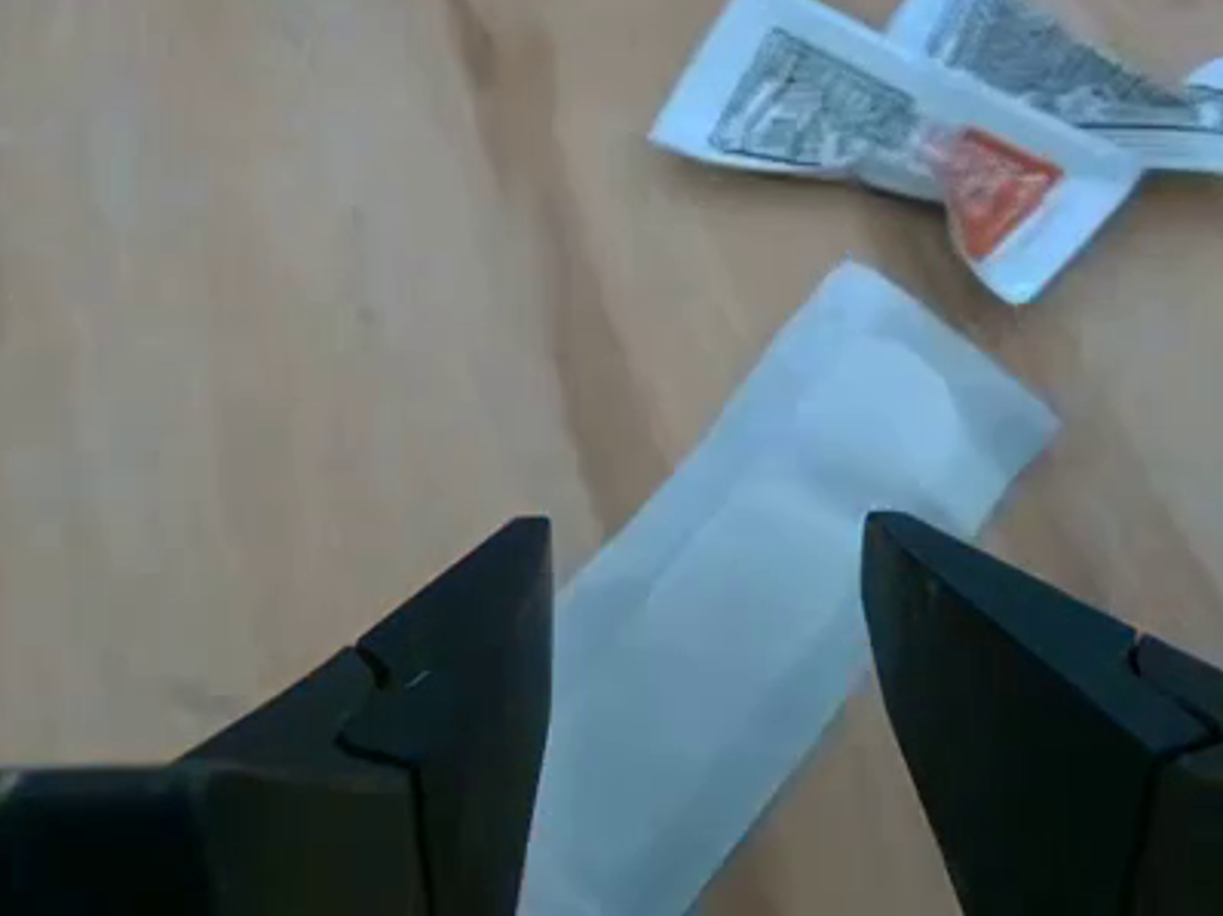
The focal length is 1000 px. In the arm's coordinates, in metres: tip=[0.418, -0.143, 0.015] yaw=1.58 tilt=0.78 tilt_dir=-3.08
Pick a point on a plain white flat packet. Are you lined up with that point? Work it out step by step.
Plain white flat packet: at (801, 534)
Spot straight below the gripper: (697, 580)
Offset right in the picture ~ 0.013 m
Offset up in the picture ~ 0.006 m
Picture right, in the arm's axes = (cos(yaw), sin(yaw)) = (cos(1.58), sin(1.58)) = (-0.009, 1.000)
Picture up, in the arm's axes = (-sin(yaw), cos(yaw)) = (-1.000, -0.009)
Move = offset right * picture right + offset up * picture up = 0.013 * (-0.009, 1.000) + 0.006 * (-1.000, -0.009) = (-0.006, 0.013) m
Goal = tip + move = (0.418, -0.143) + (-0.006, 0.013) = (0.412, -0.130) m
Length of the move = sqrt((-0.006)**2 + 0.013**2) = 0.014 m
Lined up (within 0.02 m)? 0.014 < 0.02, so yes
